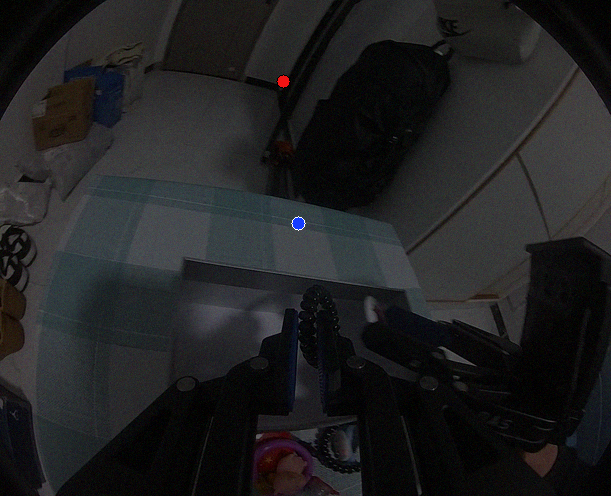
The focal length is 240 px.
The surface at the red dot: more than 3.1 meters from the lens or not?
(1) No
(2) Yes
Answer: (1) No
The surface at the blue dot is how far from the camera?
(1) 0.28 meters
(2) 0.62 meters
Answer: (1) 0.28 meters
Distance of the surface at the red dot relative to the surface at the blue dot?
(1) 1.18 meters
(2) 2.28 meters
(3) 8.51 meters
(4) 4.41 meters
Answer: (2) 2.28 meters
